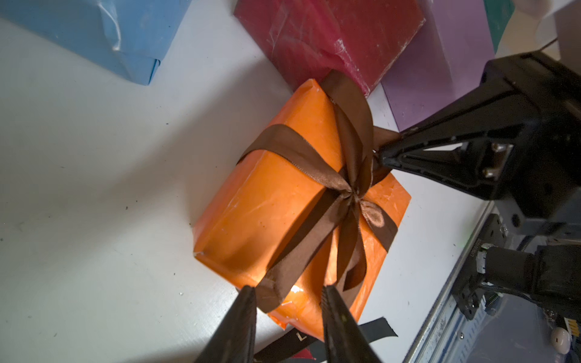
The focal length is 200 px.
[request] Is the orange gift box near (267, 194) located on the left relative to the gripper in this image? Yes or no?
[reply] Yes
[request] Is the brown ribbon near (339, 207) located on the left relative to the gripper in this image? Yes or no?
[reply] No
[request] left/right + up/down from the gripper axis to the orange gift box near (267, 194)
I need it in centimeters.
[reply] Left by 1.4 centimeters, then up by 2.4 centimeters
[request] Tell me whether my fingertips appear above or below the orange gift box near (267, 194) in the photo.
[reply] Below
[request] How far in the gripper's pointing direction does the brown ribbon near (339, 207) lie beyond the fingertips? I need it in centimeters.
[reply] 6.1 centimeters
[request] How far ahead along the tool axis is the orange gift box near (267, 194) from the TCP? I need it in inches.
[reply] 1.9 inches
